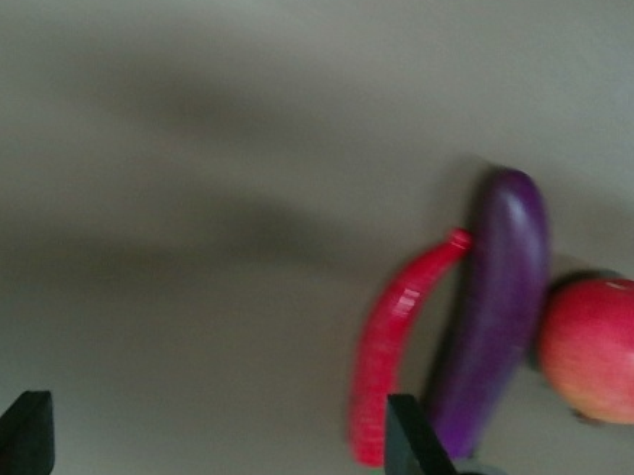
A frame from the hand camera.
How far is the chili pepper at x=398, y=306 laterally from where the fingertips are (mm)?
92 mm right

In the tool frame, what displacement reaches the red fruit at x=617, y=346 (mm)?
209 mm right; 35 mm down; 140 mm forward

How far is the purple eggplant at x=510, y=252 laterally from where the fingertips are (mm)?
142 mm right

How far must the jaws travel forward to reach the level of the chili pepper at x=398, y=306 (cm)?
15.8 cm

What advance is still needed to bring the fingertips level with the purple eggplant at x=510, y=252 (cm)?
13.0 cm

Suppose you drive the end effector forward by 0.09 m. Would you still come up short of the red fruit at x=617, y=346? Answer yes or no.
Yes

